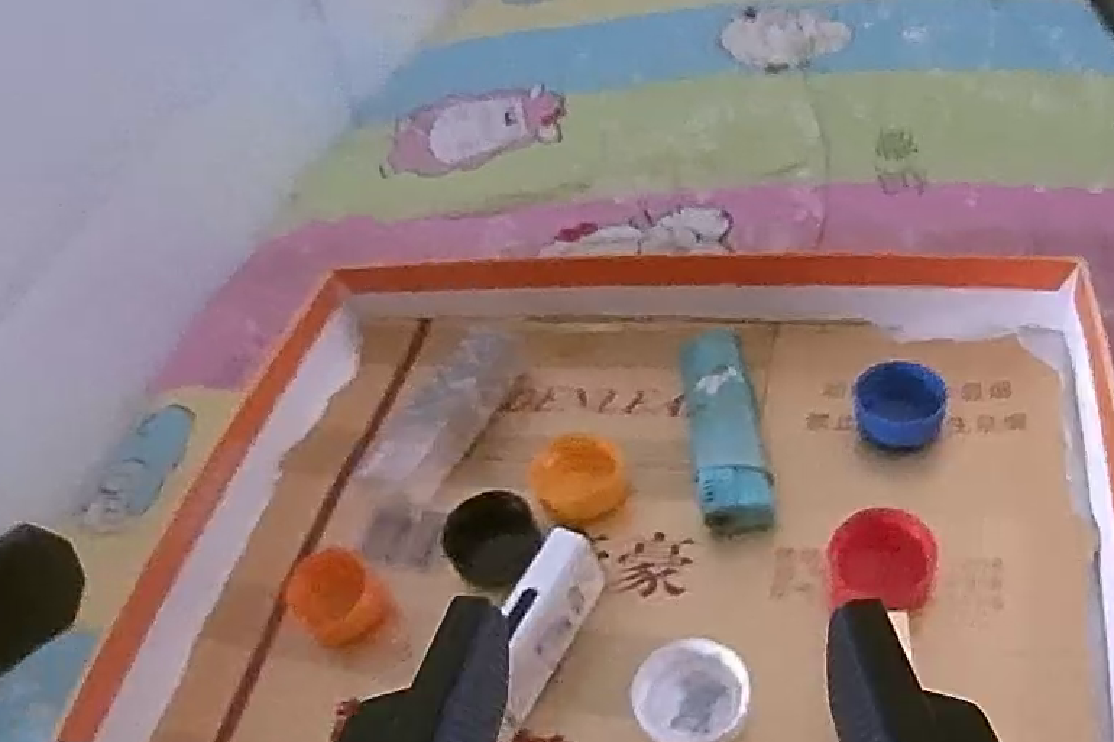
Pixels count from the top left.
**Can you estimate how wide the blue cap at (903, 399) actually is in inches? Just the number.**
1.2

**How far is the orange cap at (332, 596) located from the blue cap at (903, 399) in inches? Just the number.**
7.8

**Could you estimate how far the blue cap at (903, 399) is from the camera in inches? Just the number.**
11.6

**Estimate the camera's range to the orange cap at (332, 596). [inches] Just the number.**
10.6

